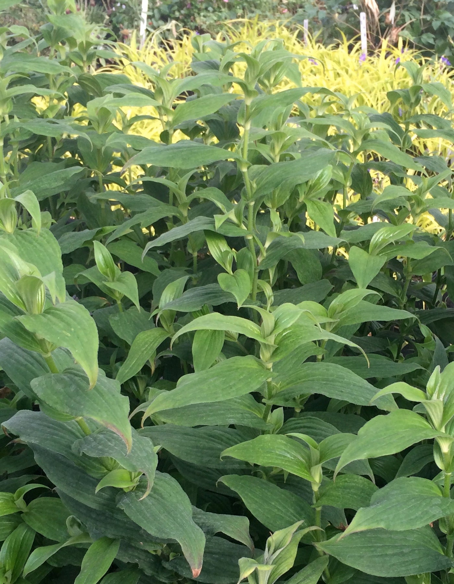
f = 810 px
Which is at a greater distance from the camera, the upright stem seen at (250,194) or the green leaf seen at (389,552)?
It's the upright stem.

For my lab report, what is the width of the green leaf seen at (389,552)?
The green leaf seen at (389,552): about 0.052 m.

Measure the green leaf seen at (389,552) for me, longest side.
Estimated 0.154 m.

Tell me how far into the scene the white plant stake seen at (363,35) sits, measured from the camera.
Maybe 4.095 m.

